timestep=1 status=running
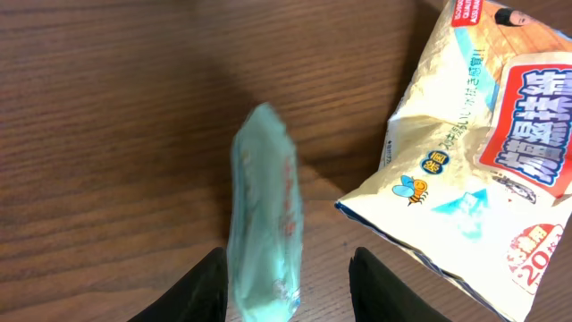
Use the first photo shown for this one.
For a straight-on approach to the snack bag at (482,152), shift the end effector 11.5 cm right and 0.3 cm up.
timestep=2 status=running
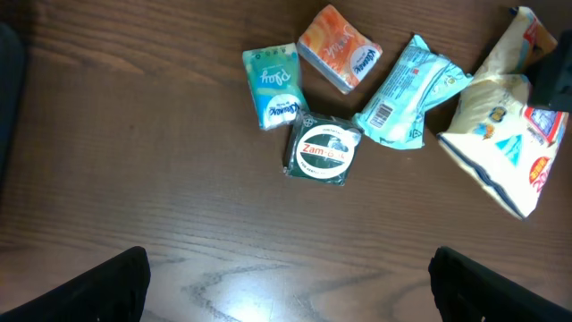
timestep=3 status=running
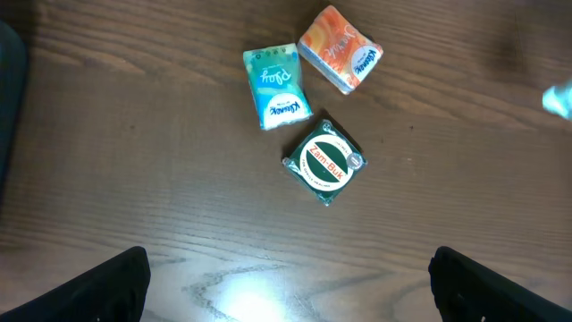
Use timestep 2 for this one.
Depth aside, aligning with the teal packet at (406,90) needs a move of 11.9 cm right and 0.9 cm up.
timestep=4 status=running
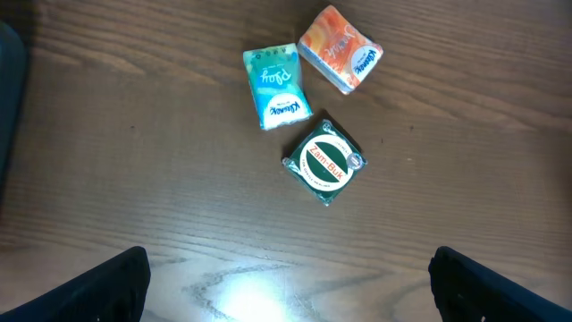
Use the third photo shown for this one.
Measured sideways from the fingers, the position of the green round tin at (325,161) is 3.7 cm right.
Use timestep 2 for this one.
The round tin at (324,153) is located 18.9 cm from the end effector's fingertips.
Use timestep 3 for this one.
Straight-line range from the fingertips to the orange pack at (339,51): 24.2 cm.
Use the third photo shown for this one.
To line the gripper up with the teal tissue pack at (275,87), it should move 1.3 cm left and 1.5 cm up.
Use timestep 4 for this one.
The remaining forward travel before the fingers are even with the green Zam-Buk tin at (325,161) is 19.0 cm.
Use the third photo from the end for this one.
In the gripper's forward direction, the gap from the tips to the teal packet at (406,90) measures 22.1 cm.
